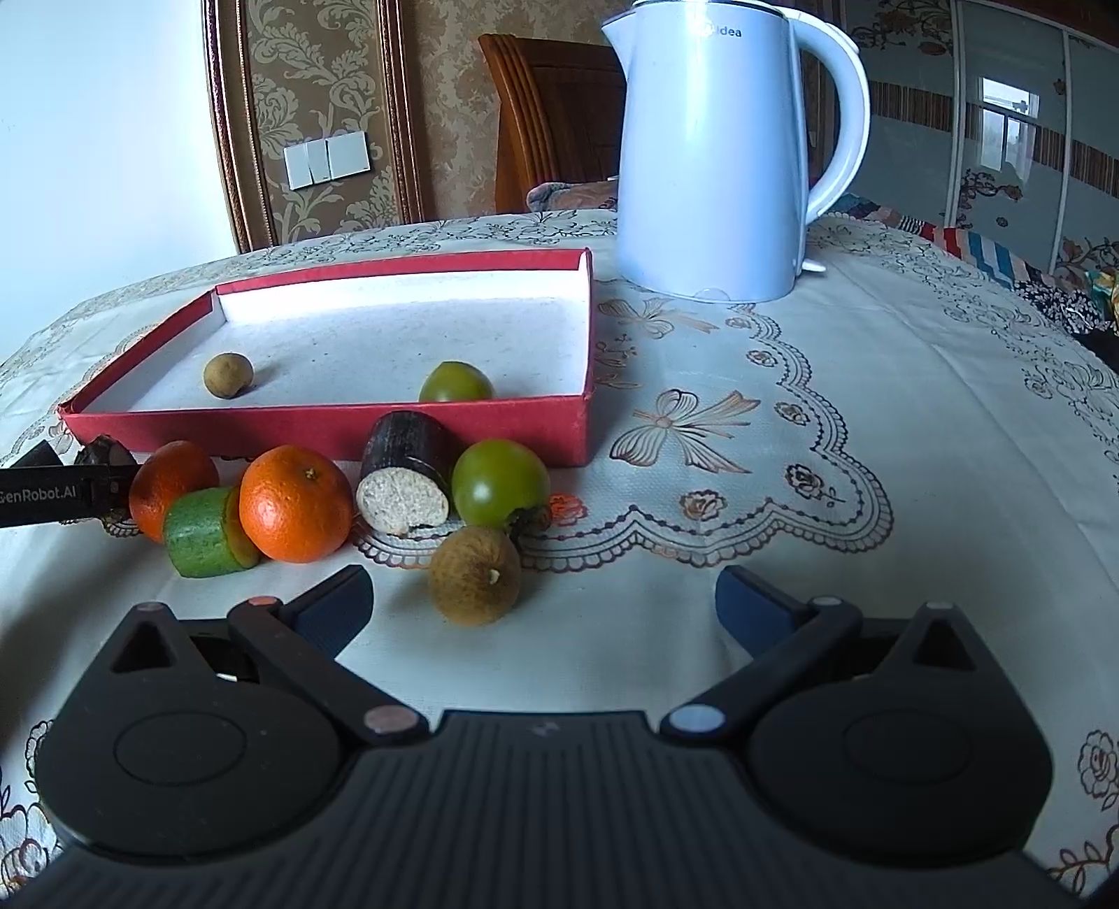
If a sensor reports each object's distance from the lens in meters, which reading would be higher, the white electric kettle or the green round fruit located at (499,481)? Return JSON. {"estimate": "the white electric kettle"}
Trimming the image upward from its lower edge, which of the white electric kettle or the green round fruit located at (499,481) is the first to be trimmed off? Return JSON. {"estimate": "the green round fruit"}
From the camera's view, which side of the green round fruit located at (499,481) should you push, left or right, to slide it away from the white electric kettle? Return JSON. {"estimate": "right"}
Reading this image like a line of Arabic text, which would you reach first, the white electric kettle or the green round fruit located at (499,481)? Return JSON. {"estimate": "the white electric kettle"}
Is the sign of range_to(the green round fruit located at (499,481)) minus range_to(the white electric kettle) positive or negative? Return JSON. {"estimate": "negative"}
